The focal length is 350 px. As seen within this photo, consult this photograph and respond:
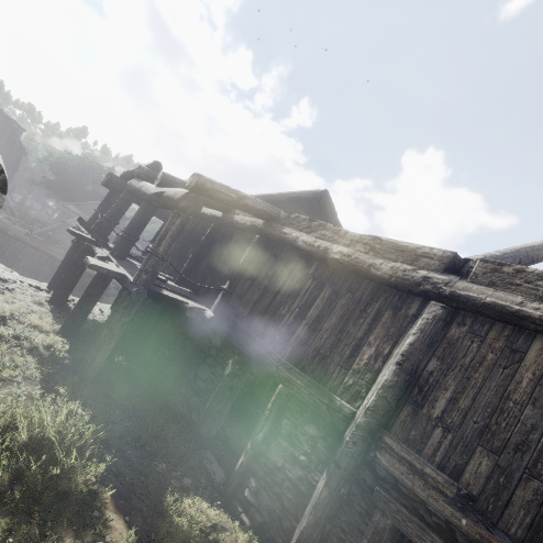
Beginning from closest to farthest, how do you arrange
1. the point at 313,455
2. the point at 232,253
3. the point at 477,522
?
the point at 477,522 < the point at 313,455 < the point at 232,253

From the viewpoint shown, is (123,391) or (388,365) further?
(123,391)

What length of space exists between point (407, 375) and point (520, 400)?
1310mm

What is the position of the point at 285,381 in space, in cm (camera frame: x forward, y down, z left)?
(640, 205, -24)

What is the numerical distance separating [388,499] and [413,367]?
1765mm

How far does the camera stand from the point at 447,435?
4484mm

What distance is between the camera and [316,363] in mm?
6248

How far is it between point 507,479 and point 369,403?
1740 mm

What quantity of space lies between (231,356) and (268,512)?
10.2 feet

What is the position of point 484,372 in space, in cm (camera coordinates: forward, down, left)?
(458, 131, -272)

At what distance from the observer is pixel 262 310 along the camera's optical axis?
7770 mm

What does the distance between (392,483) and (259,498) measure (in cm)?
227

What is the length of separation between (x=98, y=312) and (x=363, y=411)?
10.9 metres

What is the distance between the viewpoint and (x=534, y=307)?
4.54 m

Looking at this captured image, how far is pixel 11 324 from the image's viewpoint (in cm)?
795

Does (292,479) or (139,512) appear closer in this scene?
(139,512)

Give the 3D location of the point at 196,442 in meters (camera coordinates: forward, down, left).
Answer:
(6.74, 3.42, 1.51)

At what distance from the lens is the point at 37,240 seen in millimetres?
24776

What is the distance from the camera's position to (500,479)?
3986 millimetres

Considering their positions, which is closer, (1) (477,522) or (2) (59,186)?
(1) (477,522)

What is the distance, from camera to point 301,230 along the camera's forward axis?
816 cm

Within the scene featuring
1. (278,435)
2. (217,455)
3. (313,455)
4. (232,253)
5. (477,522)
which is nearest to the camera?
(477,522)

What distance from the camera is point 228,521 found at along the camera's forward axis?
17.8 ft
